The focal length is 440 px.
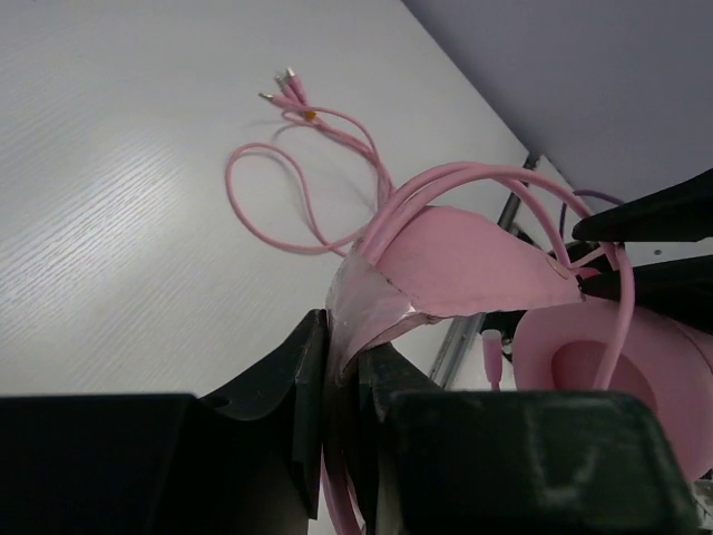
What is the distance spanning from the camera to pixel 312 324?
0.13 meters

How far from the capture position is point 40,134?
33.6 cm

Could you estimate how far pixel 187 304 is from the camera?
360mm

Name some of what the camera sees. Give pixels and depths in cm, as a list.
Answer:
- headband [456, 262]: 14.8 cm

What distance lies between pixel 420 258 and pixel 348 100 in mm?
443

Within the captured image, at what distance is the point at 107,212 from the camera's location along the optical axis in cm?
34.6

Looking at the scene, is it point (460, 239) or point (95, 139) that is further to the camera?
point (95, 139)

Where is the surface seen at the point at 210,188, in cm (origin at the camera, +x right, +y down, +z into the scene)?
(-13.8, -7.8, 40.2)

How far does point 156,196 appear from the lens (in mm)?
372

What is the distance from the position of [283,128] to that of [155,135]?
0.13 meters

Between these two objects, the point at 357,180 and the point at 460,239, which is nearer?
the point at 460,239

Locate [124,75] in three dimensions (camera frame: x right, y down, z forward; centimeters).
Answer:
(-21.2, -17.8, 38.7)

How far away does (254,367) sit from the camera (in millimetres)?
96

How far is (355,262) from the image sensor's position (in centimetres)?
13.7

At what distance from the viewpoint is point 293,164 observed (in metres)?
0.46

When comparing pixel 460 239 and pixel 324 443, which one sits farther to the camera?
pixel 460 239

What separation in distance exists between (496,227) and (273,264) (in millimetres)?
285

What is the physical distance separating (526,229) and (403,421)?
0.68 meters
